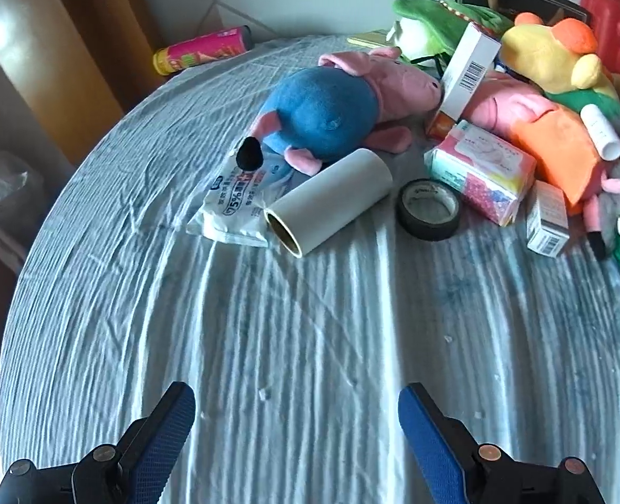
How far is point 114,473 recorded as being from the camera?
0.187 ft

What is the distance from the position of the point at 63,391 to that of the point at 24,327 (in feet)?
0.42

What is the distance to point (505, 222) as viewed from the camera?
236mm

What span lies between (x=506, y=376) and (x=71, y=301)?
39.4 cm

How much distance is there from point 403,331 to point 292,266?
0.318 ft

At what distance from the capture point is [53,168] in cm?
86.4

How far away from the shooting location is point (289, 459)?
16.9 centimetres

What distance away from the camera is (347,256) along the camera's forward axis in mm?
248

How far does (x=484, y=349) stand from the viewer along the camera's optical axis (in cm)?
19.0

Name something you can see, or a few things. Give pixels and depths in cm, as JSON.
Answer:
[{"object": "pink tissue pack", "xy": [483, 172], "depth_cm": 22.7}, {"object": "small white box", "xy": [548, 219], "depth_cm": 20.9}, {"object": "barcode", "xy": [470, 74], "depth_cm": 24.4}, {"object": "blue shirt", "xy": [336, 101], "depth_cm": 25.4}, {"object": "black tape roll", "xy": [430, 208], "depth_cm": 26.3}, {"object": "white wipes packet", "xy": [234, 203], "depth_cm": 26.7}]

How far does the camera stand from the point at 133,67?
56.3 centimetres

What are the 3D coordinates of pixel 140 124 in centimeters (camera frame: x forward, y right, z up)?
(46.0, -27.7, 22.3)

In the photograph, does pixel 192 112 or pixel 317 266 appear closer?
pixel 317 266

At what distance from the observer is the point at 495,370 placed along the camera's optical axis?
180mm

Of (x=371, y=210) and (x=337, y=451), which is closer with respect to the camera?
(x=337, y=451)

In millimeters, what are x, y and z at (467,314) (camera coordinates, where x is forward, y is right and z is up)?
(207, 112, -40)

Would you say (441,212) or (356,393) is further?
(441,212)

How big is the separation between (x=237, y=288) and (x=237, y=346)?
0.05m
